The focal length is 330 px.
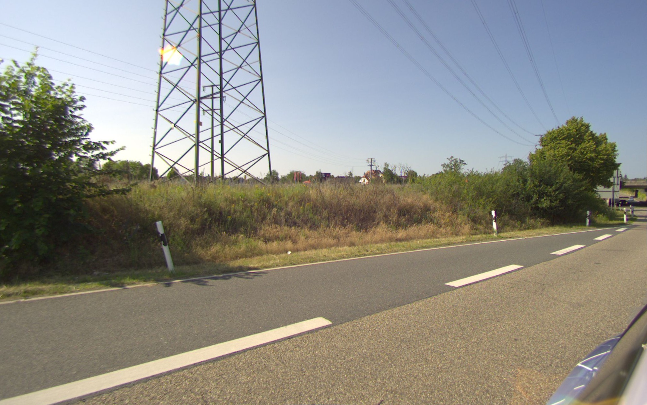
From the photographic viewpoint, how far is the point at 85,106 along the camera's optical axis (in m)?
7.86

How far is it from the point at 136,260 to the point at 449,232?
12.9 metres

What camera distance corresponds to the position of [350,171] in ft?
59.7

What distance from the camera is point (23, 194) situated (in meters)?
7.24

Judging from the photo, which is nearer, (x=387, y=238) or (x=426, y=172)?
(x=387, y=238)

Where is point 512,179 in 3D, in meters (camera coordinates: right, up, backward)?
(12.93, 1.22, -22.41)

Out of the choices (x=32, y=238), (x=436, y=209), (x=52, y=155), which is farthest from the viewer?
(x=436, y=209)

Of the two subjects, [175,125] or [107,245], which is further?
[175,125]

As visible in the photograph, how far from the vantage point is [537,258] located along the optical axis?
882 centimetres

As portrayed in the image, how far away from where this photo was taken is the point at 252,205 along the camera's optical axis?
12227mm

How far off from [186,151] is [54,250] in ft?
48.3

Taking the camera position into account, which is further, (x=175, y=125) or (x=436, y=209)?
(x=175, y=125)

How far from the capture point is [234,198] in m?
12.2

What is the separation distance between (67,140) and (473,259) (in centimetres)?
1065

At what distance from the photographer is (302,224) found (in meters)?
12.5

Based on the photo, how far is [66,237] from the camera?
7549 millimetres

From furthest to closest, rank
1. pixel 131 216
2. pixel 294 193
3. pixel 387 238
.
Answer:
pixel 294 193 → pixel 387 238 → pixel 131 216

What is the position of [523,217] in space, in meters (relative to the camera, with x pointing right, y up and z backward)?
(12.49, -1.08, -20.41)

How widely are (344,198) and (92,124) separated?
30.7 ft

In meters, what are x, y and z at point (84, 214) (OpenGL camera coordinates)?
(-6.08, -0.41, -8.67)

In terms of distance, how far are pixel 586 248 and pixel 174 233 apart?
41.1 feet

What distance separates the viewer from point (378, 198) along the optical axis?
15.8m

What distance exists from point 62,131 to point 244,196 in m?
5.64
